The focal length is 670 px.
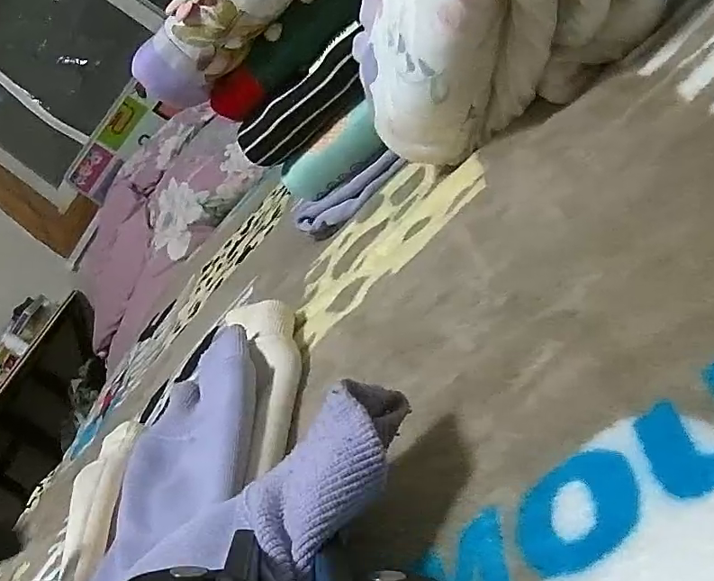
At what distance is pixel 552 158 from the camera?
0.247 m

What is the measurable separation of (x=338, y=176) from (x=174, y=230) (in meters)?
1.109

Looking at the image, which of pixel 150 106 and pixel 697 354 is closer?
pixel 697 354

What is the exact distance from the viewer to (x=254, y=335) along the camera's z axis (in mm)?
354

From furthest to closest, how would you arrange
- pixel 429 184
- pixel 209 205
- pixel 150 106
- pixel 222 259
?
pixel 150 106 > pixel 209 205 > pixel 222 259 > pixel 429 184

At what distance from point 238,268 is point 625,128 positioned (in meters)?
0.573

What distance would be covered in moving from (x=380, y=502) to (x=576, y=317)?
0.074 m

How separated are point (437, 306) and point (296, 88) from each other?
0.235 m

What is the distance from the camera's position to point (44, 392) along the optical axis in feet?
6.958

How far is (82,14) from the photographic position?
5.400ft

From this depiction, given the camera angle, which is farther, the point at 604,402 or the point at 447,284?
the point at 447,284

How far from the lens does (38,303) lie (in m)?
1.991

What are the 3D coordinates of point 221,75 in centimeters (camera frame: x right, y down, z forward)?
(-8.7, -14.5, 42.6)

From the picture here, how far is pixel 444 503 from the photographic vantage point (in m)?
0.158

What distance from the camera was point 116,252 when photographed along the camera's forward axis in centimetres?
165.7

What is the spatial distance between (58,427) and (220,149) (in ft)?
4.324

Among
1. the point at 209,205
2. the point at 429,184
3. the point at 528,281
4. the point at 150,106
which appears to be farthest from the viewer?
the point at 150,106

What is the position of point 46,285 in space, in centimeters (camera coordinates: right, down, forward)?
(-99.9, -3.9, 201.6)

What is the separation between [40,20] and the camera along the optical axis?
1.649 meters

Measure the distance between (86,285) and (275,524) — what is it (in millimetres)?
2066

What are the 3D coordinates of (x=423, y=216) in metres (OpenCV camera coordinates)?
(0.033, -0.037, 0.330)

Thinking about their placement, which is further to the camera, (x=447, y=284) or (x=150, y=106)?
(x=150, y=106)

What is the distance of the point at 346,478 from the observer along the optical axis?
11.7cm
